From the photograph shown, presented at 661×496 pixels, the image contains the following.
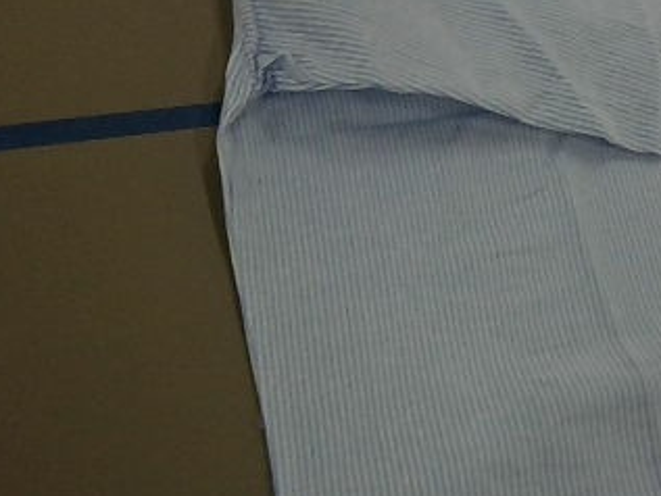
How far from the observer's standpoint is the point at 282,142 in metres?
0.353

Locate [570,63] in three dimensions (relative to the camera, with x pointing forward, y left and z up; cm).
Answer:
(38.4, -9.6, 7.4)

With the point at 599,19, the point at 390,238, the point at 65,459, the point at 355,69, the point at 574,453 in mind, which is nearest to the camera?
the point at 65,459

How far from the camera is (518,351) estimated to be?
33.3 centimetres

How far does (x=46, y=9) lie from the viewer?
36.6 cm

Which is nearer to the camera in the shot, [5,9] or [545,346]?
[545,346]

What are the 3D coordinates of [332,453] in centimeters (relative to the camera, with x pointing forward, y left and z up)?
(31.1, -0.1, -6.6)

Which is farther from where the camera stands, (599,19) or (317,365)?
(599,19)

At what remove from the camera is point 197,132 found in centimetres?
35.4

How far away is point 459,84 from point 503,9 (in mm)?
47

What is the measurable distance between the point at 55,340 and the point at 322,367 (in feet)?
0.282

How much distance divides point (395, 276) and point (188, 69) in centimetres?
11.1

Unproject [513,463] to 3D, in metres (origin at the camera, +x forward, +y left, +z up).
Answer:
(0.316, -0.060, -0.071)

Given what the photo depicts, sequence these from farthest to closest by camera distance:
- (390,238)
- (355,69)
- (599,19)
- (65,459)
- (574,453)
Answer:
(599,19)
(355,69)
(390,238)
(574,453)
(65,459)

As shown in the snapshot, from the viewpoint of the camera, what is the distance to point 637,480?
1.055 feet

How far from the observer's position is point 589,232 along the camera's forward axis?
1.173 ft

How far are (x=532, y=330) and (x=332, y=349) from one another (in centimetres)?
7.2

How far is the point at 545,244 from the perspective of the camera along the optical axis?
1.156ft

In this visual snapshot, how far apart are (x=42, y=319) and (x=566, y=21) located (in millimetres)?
235

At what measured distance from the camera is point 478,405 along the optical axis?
322 mm

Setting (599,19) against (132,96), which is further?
(599,19)

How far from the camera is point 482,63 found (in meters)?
0.376
